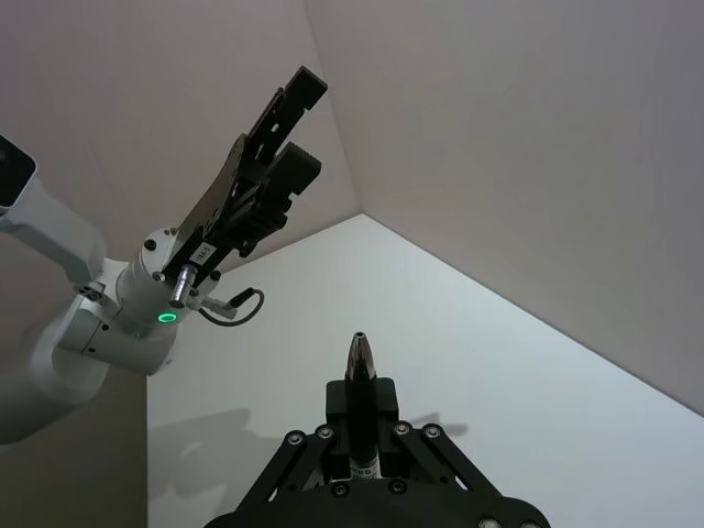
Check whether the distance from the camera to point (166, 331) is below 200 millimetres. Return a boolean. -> false
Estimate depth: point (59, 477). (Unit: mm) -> 901 millimetres
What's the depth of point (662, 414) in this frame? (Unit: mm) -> 397 millimetres
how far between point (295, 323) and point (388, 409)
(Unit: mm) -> 551 millimetres
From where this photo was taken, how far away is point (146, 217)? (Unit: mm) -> 800 millimetres
